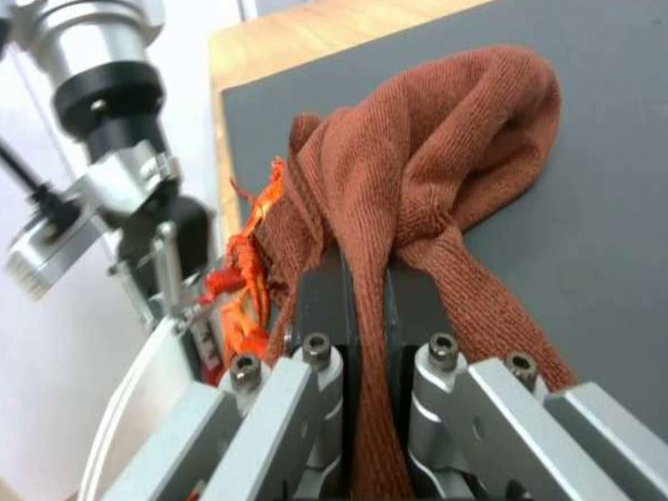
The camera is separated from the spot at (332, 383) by 8.4 cm.
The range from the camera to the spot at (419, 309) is 9.6 cm.
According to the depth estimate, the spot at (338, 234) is 12.2 cm from the camera.
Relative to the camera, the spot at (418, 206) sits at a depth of 12.6 cm.
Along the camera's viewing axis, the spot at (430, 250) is 12.3 cm out.
